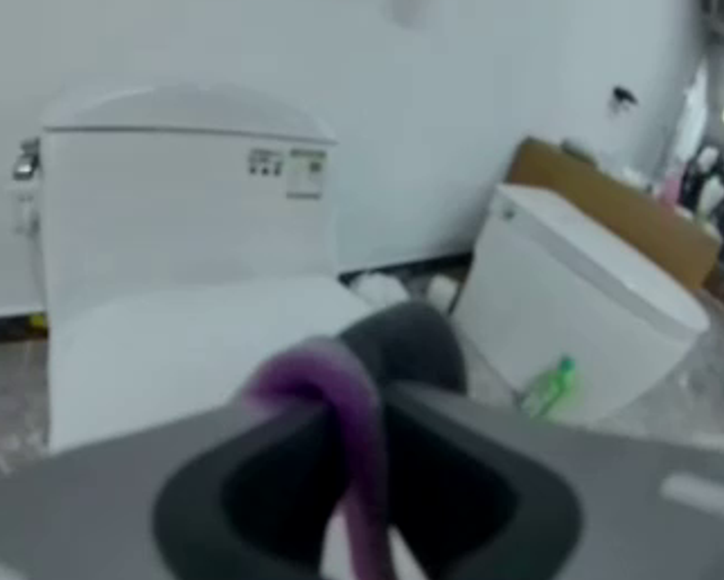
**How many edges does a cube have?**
A cube has twelve edges.

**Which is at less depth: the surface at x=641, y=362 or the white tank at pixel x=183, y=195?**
The white tank at pixel x=183, y=195

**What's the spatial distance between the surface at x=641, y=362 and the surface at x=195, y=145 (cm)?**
99.7 cm

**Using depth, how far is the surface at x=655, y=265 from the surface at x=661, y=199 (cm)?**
37.5 cm

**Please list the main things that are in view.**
Toilet, white tank-like fixture, green bottle, brown board, gripper, purple band

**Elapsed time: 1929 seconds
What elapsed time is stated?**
The stated elapsed time is 1929 seconds.

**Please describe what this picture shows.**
The picture shows a dark gripper with a band around it in front of a white toilet, with another white tank-like fixture and a small bottle to the right.

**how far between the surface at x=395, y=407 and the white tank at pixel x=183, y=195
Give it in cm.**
36.0 cm

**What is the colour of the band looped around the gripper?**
The band is purple.

